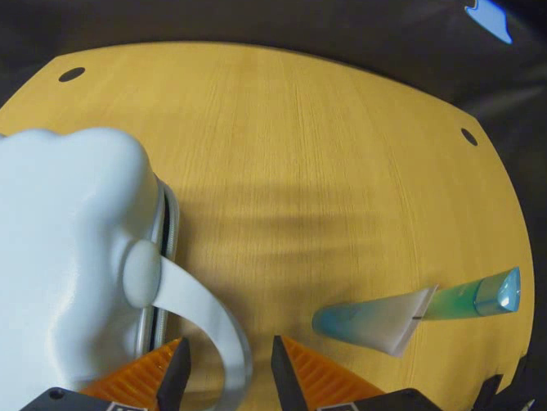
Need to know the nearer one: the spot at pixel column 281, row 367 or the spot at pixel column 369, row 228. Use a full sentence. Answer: Between the spot at pixel column 281, row 367 and the spot at pixel column 369, row 228, the one more in the foreground is the spot at pixel column 281, row 367.
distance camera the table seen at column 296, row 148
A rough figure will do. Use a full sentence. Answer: Seen from the camera, the table seen at column 296, row 148 lies at a depth of 347 mm.
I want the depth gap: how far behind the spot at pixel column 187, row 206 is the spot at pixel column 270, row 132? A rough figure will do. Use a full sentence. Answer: The difference in camera distance, the spot at pixel column 270, row 132 minus the spot at pixel column 187, row 206, is 77 mm.
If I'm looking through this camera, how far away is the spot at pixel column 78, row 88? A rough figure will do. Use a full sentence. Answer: The depth of the spot at pixel column 78, row 88 is 334 mm.
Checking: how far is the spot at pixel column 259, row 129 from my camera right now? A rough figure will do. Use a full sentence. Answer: The spot at pixel column 259, row 129 has a depth from the camera of 350 mm.
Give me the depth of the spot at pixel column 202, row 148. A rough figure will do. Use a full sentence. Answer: The spot at pixel column 202, row 148 appears at a camera distance of 316 mm.
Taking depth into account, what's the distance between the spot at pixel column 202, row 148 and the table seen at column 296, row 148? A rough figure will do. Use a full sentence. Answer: A string stretched from the spot at pixel column 202, row 148 to the table seen at column 296, row 148 would measure 124 mm.
